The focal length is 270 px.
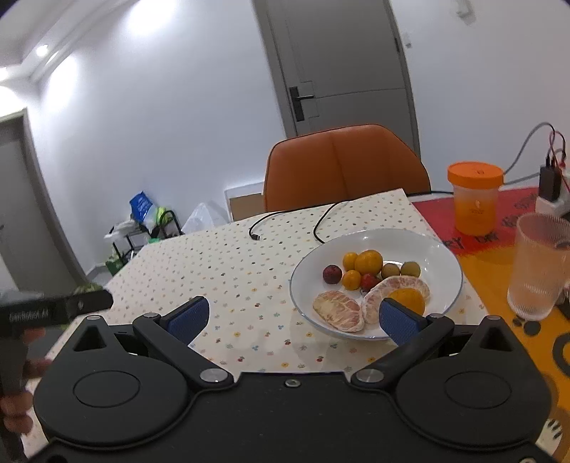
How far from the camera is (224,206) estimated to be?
190.2 centimetres

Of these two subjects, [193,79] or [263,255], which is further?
[193,79]

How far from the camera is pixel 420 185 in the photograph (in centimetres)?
68.0

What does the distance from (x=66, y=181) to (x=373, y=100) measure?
2797mm

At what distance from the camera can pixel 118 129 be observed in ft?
5.46

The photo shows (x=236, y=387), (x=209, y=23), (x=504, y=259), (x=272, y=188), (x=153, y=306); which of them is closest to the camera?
(x=236, y=387)

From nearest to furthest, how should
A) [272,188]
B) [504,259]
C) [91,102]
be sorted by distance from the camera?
[504,259] → [272,188] → [91,102]

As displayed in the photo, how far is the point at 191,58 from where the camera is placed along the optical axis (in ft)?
4.69

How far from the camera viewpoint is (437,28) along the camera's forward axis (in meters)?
0.82

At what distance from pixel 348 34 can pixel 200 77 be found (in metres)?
1.02

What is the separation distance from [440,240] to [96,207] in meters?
2.63

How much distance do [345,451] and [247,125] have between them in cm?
181.1

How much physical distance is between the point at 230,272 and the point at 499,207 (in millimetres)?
546

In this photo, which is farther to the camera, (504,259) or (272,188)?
(272,188)

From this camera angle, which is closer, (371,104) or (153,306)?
(153,306)

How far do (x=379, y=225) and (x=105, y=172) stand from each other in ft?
7.51

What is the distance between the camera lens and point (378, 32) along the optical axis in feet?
4.19

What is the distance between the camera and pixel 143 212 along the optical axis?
1.77 meters

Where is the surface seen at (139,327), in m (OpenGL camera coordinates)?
(-0.051, -0.030, -0.074)

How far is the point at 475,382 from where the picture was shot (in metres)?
0.05

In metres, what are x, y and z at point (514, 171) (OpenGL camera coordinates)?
(0.797, 0.232, -0.688)

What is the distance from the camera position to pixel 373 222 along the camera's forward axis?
1.612ft

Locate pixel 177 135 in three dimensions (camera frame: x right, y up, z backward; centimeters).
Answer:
(-82.3, 72.2, -168.6)
